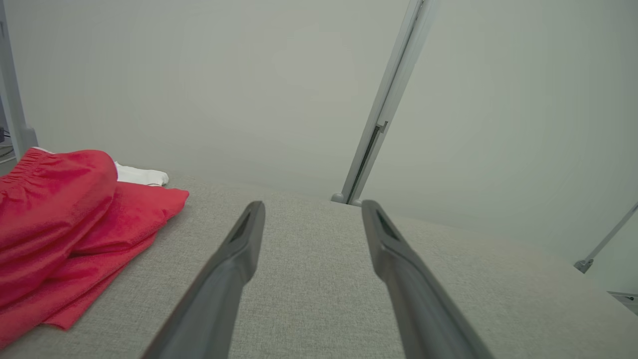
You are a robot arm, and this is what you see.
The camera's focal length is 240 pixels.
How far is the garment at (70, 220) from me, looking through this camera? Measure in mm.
Around 182 millimetres.

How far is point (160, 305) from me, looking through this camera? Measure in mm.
Around 207 millimetres.

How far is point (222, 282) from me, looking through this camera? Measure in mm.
Around 69 millimetres.

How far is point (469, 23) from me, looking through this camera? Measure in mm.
Around 596 millimetres.

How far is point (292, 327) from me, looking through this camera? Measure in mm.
Around 221 millimetres.

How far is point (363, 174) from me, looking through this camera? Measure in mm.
Around 785 millimetres.

